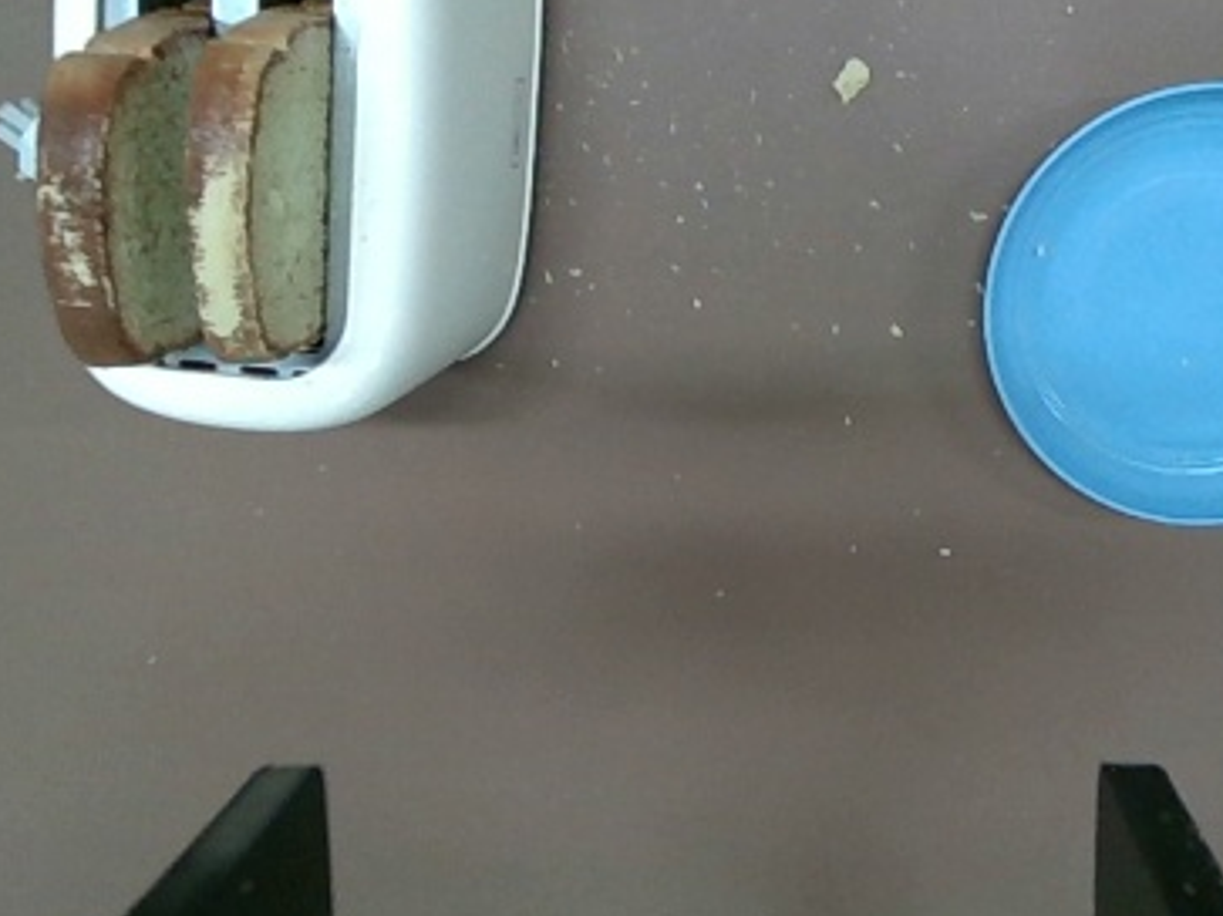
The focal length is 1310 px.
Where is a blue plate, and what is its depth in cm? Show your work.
Pixel: (1211, 294)
Endpoints: (1209, 85), (1209, 523)
Size in pixels = 523 − 85 = 438 px
True size ≈ 19.7 cm
Distance from the camera = focal length × true size / size in pixels = 1310 × 19.7 / 438 = 58.9 cm
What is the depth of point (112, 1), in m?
0.435
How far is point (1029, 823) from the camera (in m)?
0.647
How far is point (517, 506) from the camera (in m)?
0.628
